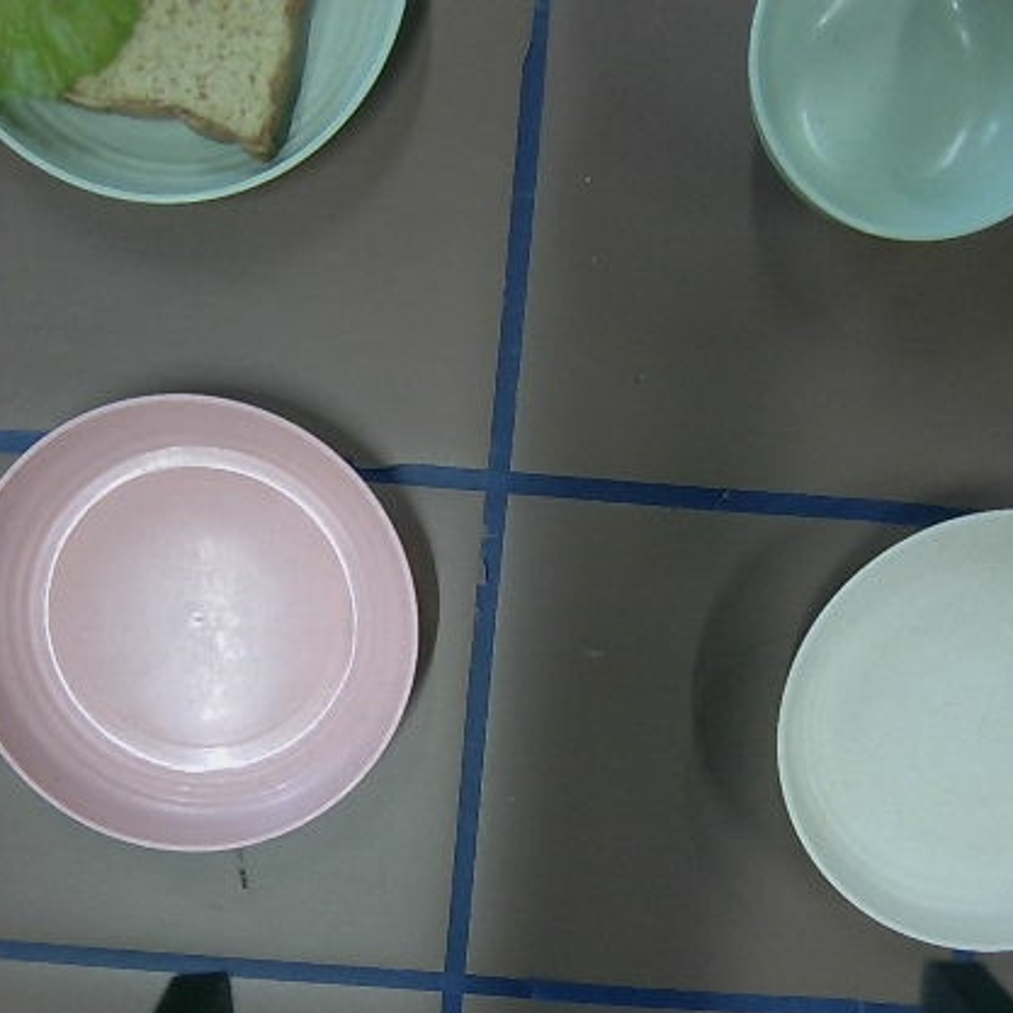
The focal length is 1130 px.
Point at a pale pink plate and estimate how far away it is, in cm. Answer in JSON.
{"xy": [188, 620], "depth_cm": 50.8}
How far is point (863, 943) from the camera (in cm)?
53.7
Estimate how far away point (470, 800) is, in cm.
52.6
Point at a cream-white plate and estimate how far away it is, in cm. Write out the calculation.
Pixel: (1006, 727)
Endpoints: (1006, 511), (1006, 951)
Apparent size = 951 - 511 = 440 px
True size ~ 20.0 cm
Distance = focal length * true size / apparent size = 1130 * 20.0 / 440 = 51.4 cm
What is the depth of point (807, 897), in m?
0.533
